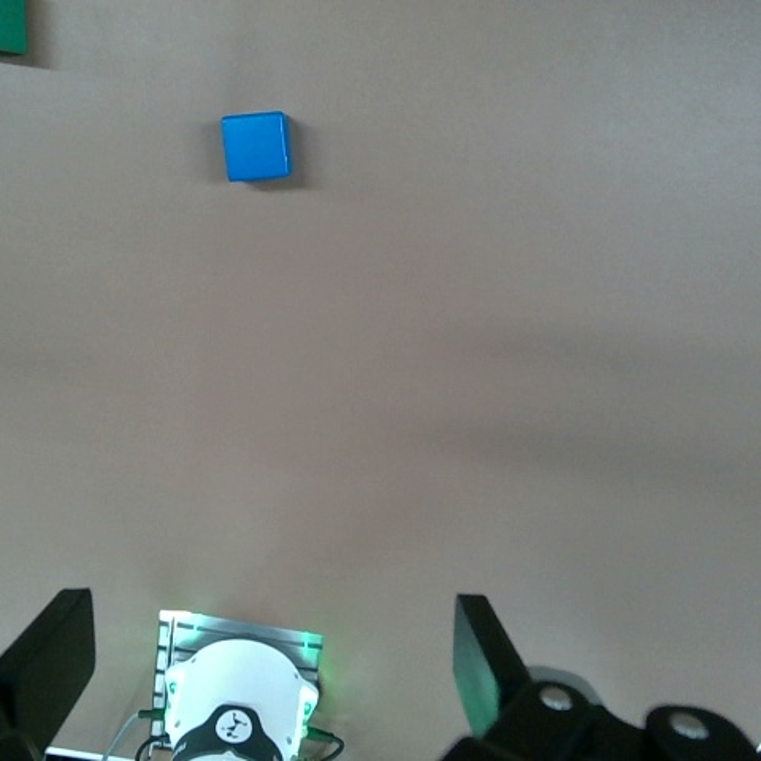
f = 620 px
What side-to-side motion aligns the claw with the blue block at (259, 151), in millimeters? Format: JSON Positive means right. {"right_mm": -36}
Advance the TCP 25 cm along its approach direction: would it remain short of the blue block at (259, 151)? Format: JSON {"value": true}
